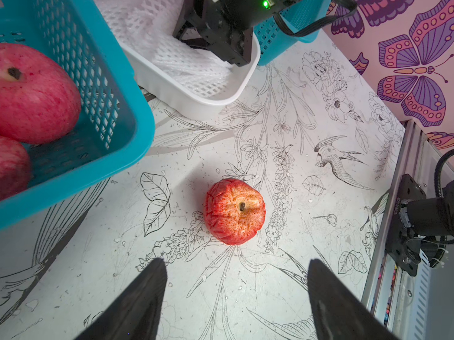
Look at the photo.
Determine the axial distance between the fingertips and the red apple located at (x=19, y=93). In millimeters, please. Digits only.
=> 95
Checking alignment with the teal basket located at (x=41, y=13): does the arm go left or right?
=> left
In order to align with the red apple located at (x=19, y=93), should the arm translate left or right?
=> left
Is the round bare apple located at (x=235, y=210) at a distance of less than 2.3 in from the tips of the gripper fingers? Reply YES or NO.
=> NO
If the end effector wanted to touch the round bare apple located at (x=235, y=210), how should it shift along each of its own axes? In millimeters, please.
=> left 4, down 52, forward 98
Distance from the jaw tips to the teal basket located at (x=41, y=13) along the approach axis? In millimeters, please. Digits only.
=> 185
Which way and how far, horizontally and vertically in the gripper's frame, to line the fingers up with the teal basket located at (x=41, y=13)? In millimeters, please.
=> left 202, up 116
